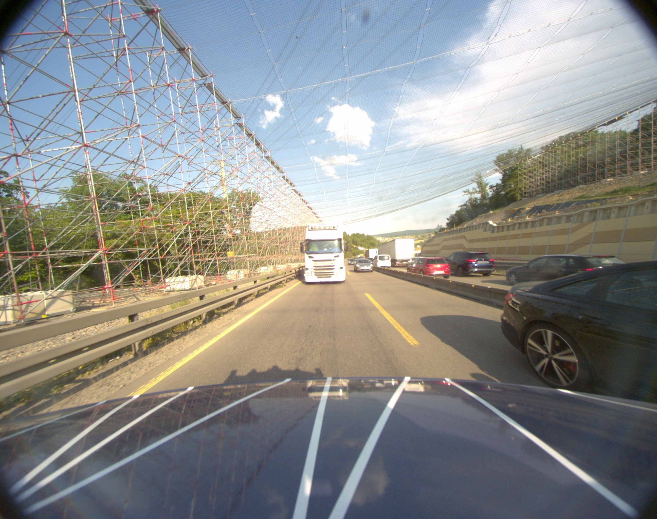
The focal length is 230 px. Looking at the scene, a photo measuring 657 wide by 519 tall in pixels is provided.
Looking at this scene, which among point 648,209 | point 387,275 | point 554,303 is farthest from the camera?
point 648,209

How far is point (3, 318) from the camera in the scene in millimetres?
7154

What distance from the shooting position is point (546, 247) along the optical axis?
59.8 m

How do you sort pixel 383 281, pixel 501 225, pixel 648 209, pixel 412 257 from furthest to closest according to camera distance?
1. pixel 501 225
2. pixel 648 209
3. pixel 412 257
4. pixel 383 281

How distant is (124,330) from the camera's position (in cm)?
369

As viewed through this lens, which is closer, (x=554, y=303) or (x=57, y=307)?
(x=554, y=303)

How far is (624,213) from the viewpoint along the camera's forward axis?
4465 cm

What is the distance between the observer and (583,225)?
51.2 meters

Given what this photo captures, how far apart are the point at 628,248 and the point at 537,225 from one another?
21.9 metres

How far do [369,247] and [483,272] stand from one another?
51482 millimetres

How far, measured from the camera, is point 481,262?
14944 millimetres

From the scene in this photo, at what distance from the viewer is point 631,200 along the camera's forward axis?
44.1m

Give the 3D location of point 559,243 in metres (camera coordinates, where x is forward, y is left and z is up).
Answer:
(56.19, -56.02, 4.56)

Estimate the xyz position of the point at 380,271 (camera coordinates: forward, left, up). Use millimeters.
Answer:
(23938, -5262, -962)

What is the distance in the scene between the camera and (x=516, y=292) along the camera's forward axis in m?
3.19

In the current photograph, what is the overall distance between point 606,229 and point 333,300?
223 feet

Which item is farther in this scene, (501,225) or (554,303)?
(501,225)

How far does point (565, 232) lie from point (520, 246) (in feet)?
44.8

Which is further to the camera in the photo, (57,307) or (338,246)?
(338,246)

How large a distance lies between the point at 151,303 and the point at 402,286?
12.5 m

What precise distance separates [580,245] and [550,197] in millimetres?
39794

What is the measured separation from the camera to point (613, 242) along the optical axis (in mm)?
45574

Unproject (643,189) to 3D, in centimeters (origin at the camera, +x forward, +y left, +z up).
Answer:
(5114, -6955, 1604)
